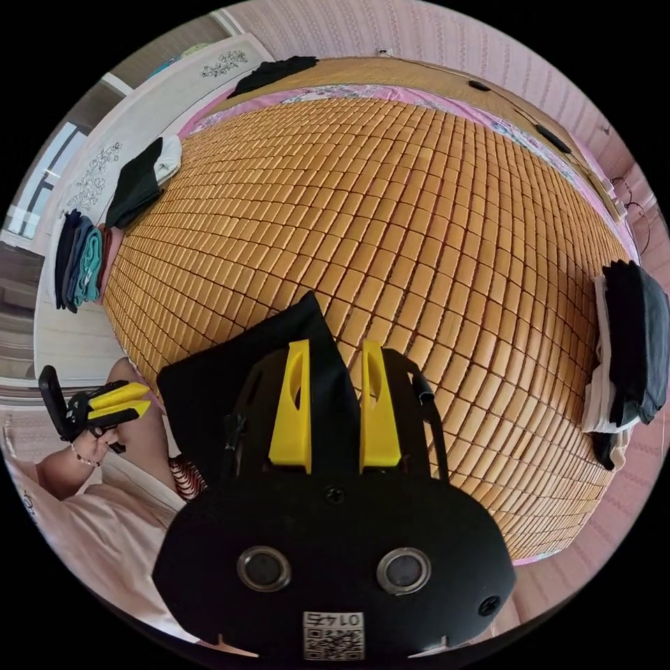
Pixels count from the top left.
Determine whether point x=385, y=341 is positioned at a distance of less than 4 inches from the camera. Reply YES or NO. NO.
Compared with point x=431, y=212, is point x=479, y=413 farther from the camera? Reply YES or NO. NO.
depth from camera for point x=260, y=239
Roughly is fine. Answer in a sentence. The distance between the lens and point x=260, y=239 is 11 inches.
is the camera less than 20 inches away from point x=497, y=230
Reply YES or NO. YES.
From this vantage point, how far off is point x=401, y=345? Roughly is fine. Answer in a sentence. The picture puts point x=401, y=345 at a depth of 9 inches.
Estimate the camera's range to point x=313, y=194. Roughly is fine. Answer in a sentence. The camera's distance to point x=313, y=194 comes out to 11 inches.
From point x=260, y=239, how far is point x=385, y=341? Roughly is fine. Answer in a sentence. The distance from point x=260, y=239 to point x=385, y=341 is 10 inches.
